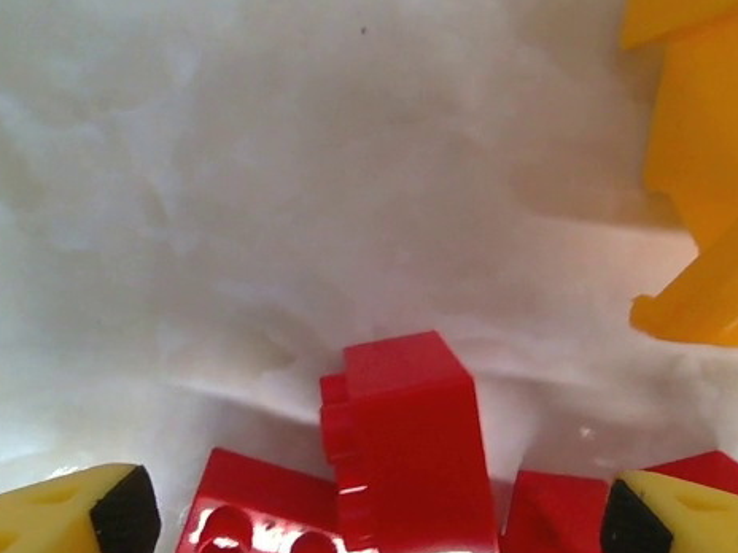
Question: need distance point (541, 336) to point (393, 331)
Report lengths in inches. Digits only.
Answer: 1.2

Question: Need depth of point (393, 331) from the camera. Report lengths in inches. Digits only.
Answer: 4.9

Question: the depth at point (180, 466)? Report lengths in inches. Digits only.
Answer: 4.9

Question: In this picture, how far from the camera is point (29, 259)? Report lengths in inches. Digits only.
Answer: 4.6

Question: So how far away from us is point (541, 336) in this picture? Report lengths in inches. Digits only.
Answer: 5.0

